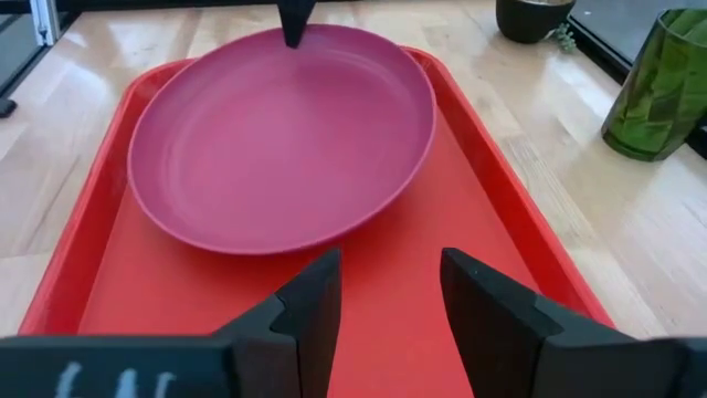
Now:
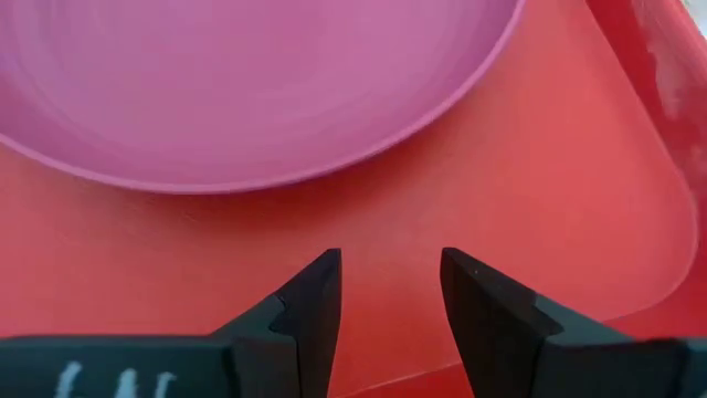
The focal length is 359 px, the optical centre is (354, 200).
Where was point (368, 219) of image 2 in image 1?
[354, 367]
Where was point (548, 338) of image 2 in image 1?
on the gripper
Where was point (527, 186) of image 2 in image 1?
hidden
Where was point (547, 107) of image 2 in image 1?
hidden
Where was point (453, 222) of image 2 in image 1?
[412, 374]
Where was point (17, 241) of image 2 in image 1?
hidden
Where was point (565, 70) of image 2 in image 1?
hidden
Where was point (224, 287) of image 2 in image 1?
out of view
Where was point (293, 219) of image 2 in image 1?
hidden
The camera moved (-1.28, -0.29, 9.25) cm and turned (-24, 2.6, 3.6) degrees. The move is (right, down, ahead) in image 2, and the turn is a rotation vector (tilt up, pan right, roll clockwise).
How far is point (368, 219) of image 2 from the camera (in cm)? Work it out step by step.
Match in image 1: (354, 367)
Lens distortion: small
Corrected for the turn = (354, 367) rotated by (24, -2.6, -3.6) degrees = (343, 206)
Parallax in x = 343 − 368 = -25 px
Pixels from centre = 343 − 354 = -11 px
Depth = (focal length × move right − pixels from centre × move ahead) / parallax = (359 × (-1.28) − (-11) × 9.25) / (-25) = (-459.52 − (-101.75)) / (-25) = -357.77 / (-25) = 14.3 cm
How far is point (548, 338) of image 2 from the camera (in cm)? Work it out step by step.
Match in image 1: it moves with the camera, so can't triangulate
Estimated depth ≈ 5.7 cm
